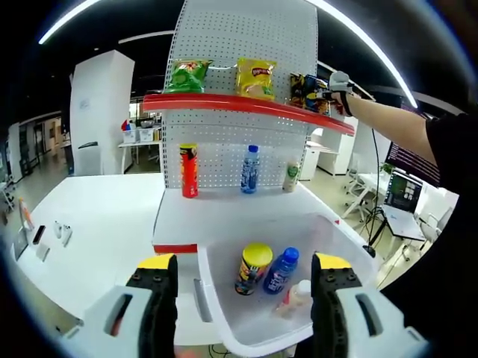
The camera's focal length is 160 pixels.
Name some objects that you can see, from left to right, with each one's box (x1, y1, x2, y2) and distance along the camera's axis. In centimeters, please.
white plastic bin: [123, 130, 139, 143]; 207.5 cm
white plastic bin: [138, 128, 155, 142]; 217.8 cm
green chip bag: [164, 60, 212, 93]; 32.1 cm
red chip can: [180, 143, 198, 198]; 53.1 cm
yellow-lidded snack can: [235, 242, 273, 295]; 33.3 cm
yellow chip bag: [236, 57, 276, 100]; 42.1 cm
blue plastic bottle: [240, 145, 259, 193]; 66.0 cm
blue plastic bottle: [263, 247, 299, 295]; 35.1 cm
white bottle: [276, 280, 311, 318]; 28.3 cm
white bottle: [282, 160, 299, 192]; 71.1 cm

